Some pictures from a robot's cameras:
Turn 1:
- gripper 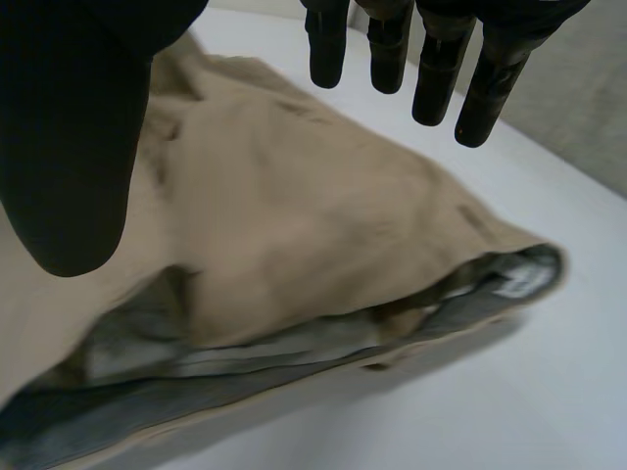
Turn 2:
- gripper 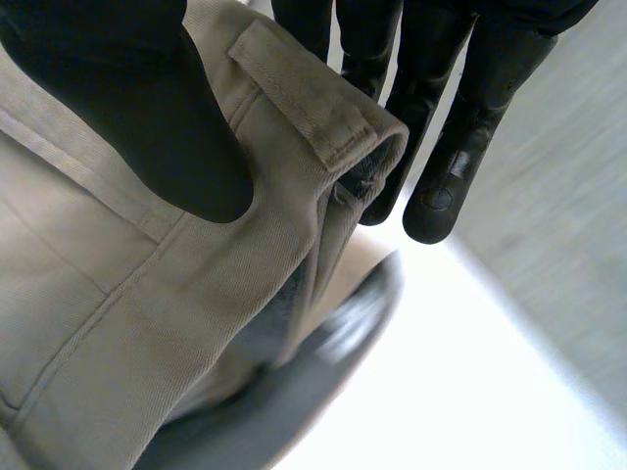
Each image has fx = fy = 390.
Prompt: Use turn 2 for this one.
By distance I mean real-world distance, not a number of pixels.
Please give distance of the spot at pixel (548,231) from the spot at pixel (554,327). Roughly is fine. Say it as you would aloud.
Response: sixteen centimetres

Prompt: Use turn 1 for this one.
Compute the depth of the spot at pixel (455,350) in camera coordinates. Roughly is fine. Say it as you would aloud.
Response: twenty-nine centimetres

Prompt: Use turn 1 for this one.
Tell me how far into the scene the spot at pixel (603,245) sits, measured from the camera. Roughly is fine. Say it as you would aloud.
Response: forty-nine centimetres

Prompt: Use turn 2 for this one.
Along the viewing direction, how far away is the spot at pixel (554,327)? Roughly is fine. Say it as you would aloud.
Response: sixty-four centimetres

